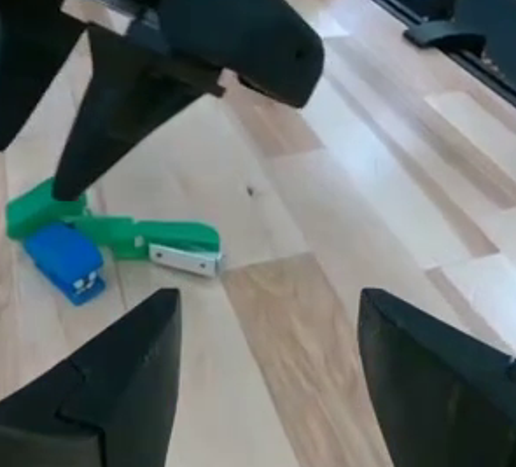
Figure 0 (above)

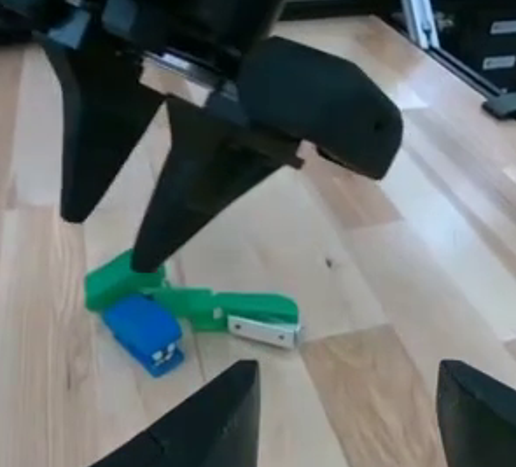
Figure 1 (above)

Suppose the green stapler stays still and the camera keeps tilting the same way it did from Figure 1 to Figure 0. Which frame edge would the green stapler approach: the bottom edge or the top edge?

the top edge

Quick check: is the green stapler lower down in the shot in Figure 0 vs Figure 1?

no

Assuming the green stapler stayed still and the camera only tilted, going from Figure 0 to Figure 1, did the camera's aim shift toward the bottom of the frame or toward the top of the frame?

toward the top of the frame

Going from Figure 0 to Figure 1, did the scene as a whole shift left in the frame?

no

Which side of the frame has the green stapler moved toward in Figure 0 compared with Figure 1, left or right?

left

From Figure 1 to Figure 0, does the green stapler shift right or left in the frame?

left

